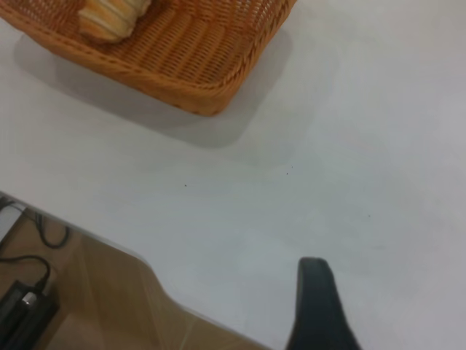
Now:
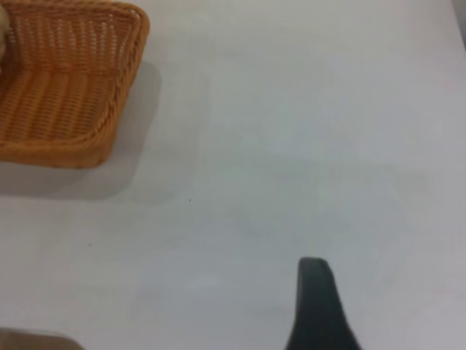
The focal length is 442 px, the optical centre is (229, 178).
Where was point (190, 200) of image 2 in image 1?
[288, 173]
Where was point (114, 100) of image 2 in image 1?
[248, 57]
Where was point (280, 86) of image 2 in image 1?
[413, 86]
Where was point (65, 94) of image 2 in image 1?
[200, 40]
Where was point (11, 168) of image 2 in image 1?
[136, 96]
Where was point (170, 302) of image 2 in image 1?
[243, 262]
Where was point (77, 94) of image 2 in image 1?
[211, 43]
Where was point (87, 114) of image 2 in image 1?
[215, 65]
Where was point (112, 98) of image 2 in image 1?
[247, 55]
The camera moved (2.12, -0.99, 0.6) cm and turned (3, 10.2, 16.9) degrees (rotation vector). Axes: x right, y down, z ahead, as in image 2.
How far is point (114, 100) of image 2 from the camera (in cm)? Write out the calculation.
In image 1: (248, 57)
Lens distortion: small
Corrected for the turn = (248, 57) rotated by (-3, -10.2, -16.9) degrees = (137, 91)
Disparity in x = 137 - 114 = 23 px
Pixels from centre = 137 - 229 = -92 px
Depth = (focal length × move right - pixels from centre × move ahead) / disparity = (442 × 2.12 - (-92) × 0.6) / 23 = (937.04 - (-55.2)) / 23 = 992.24 / 23 = 43.1 cm
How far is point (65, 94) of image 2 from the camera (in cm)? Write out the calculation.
In image 1: (200, 40)
Lens distortion: small
Corrected for the turn = (200, 40) rotated by (-3, -10.2, -16.9) degrees = (84, 87)
Disparity in x = 84 - 65 = 19 px
Pixels from centre = 84 - 229 = -145 px
Depth = (focal length × move right - pixels from centre × move ahead) / disparity = (442 × 2.12 - (-145) × 0.6) / 19 = (937.04 - (-87)) / 19 = 1024.04 / 19 = 53.9 cm
